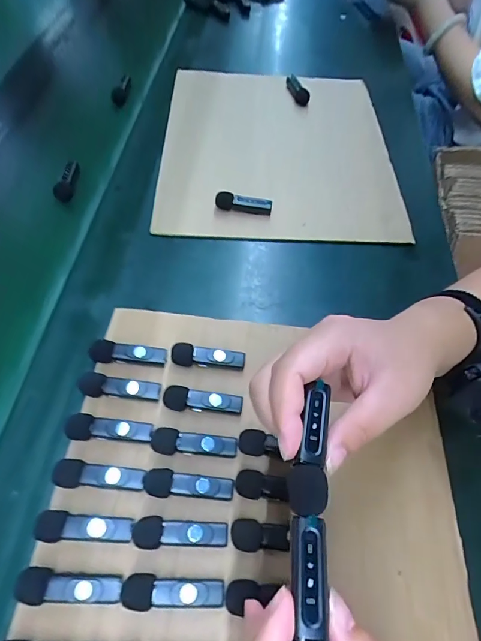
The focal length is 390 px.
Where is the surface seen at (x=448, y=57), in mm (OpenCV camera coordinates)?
(367, -464, 680)

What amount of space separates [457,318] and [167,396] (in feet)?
0.750

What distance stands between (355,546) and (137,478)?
0.165m

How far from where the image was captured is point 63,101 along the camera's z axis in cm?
100.0

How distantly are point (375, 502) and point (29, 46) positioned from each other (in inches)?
44.42

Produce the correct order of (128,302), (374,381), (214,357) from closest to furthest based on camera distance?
(374,381) → (214,357) → (128,302)

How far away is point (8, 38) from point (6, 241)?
744 mm

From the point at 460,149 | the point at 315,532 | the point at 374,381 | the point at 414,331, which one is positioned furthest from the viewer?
the point at 460,149

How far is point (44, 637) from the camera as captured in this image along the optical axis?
9.41 inches

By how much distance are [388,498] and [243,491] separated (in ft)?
0.356

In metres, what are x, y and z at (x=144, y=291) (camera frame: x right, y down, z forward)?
(-0.095, -0.028, 0.382)

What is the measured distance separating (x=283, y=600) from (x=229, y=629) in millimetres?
123

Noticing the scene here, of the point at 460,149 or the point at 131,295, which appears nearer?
the point at 131,295

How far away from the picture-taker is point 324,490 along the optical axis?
180mm

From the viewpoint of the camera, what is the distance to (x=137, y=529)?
26.3cm

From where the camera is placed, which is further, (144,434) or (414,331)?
(144,434)

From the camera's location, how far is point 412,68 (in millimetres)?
684

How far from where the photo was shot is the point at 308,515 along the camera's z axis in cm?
17.7

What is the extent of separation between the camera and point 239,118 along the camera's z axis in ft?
2.266

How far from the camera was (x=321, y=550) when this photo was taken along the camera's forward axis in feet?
0.556

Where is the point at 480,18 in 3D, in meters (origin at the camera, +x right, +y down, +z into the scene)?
(0.381, -0.480, 0.615)

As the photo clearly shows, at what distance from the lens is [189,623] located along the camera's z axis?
24.9cm

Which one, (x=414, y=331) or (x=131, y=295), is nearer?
(x=414, y=331)
